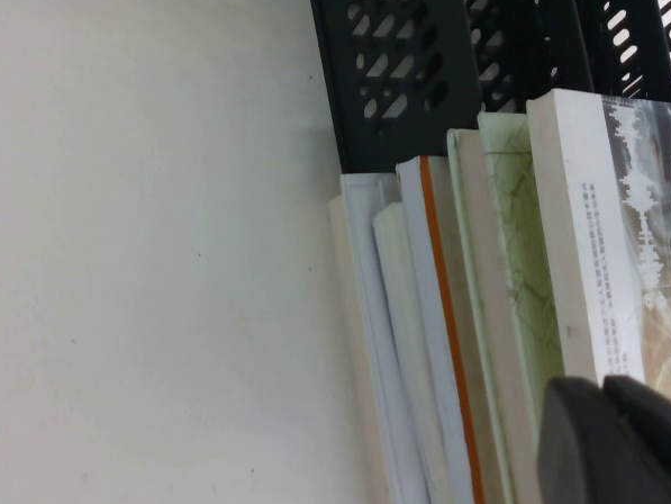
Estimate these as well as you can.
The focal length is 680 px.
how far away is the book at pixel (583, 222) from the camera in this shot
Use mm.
240 mm.
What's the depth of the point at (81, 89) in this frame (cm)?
29.5 cm.
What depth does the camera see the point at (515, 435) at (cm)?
25.9 cm.
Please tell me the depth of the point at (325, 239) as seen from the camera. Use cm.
35.0 cm.
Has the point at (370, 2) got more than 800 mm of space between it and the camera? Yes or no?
No.
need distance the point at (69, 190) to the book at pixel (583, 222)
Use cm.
20.3 cm.
